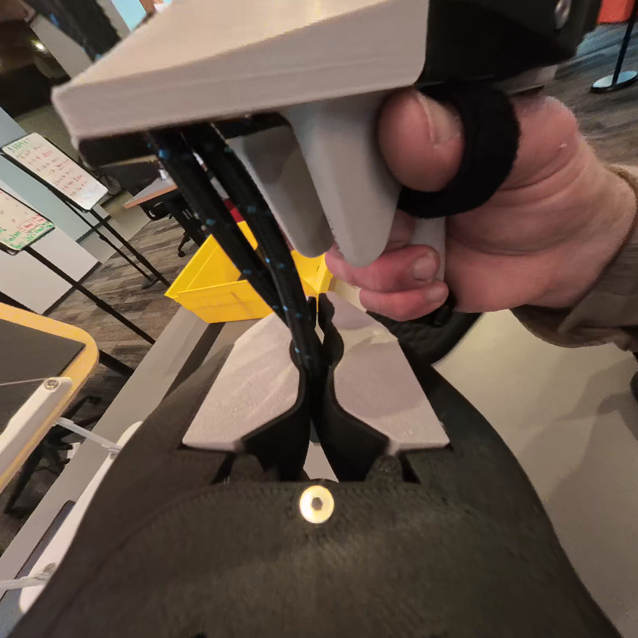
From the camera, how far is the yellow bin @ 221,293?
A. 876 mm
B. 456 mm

B

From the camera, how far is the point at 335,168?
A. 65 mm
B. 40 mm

A

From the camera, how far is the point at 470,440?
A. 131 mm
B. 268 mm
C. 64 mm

C

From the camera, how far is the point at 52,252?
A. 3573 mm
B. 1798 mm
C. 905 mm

A

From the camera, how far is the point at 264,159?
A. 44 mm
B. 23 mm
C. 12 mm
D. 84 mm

D

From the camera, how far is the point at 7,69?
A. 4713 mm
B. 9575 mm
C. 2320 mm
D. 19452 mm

A

